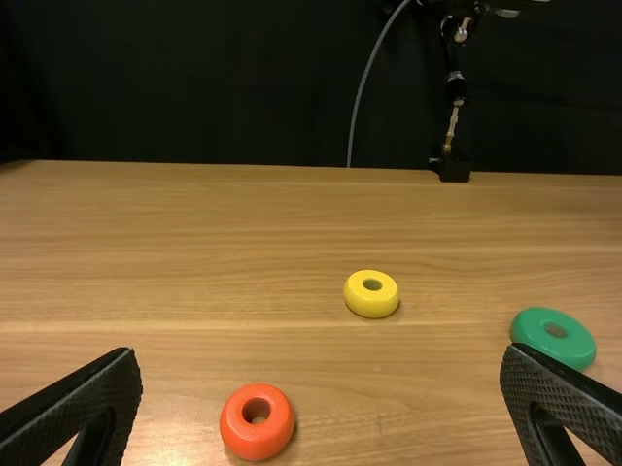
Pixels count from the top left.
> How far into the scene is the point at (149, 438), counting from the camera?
22.1 centimeters.
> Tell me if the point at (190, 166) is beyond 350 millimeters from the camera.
Yes.
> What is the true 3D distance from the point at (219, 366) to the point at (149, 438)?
6.1 centimeters.
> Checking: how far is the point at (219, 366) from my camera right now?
26.8 centimeters.
